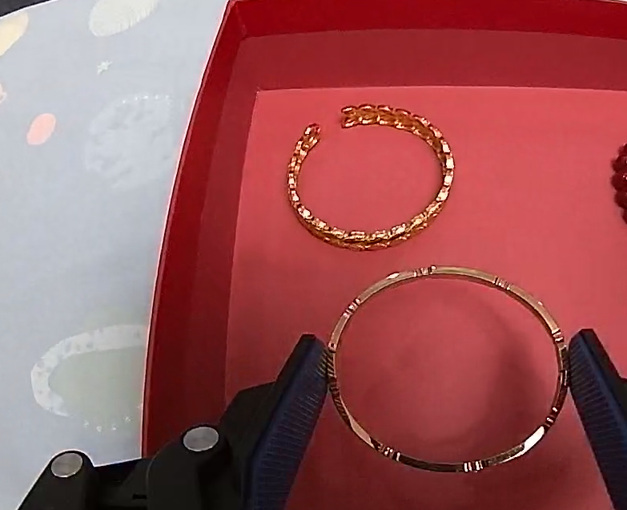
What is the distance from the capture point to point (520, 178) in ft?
0.541

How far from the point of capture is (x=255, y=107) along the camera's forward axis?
194mm

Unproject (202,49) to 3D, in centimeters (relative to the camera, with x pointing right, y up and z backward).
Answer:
(-5.7, 9.4, -21.7)

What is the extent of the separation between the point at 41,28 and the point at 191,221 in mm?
226

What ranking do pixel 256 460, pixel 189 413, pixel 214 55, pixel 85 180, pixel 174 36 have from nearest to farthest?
1. pixel 256 460
2. pixel 189 413
3. pixel 214 55
4. pixel 85 180
5. pixel 174 36

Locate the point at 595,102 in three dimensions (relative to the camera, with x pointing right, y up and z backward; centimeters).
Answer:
(11.5, 6.4, -17.3)

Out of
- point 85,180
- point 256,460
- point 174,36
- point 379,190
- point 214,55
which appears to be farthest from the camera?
point 174,36

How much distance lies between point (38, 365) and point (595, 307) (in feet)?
0.656

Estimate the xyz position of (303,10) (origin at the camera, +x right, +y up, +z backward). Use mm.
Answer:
(-7, 84, -159)

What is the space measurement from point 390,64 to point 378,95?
1.4 cm

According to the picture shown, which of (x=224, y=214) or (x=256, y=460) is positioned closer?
(x=256, y=460)

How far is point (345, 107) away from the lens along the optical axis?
179 millimetres

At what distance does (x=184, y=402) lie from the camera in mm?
120

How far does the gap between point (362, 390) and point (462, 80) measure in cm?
12.5

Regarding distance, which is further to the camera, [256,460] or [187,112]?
[187,112]

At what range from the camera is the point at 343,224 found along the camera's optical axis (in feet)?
0.548

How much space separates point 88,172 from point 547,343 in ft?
0.625

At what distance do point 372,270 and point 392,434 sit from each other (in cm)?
5.3

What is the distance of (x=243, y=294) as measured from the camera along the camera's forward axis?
6.39 inches

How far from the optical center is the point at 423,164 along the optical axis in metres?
0.172

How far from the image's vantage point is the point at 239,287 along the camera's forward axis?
0.163m

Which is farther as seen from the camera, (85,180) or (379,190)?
(85,180)

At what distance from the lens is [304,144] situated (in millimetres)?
179
